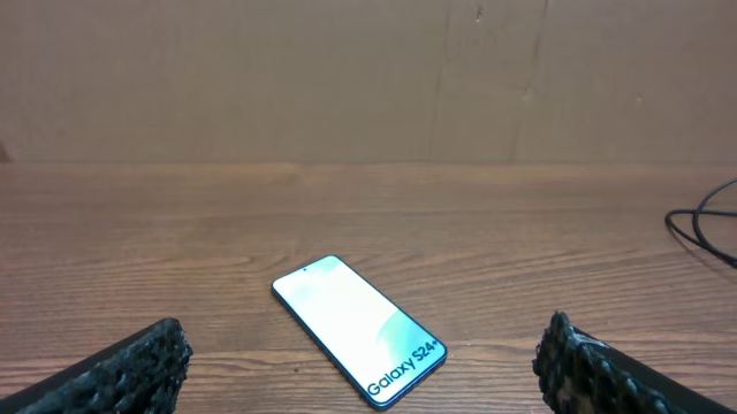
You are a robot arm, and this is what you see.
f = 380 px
Seen from the wrist camera, the phone is offset from the fingertips by 0.9 cm to the right.
Projected onto the approach axis, the distance from the fingertips to the phone comes to 14.5 cm.
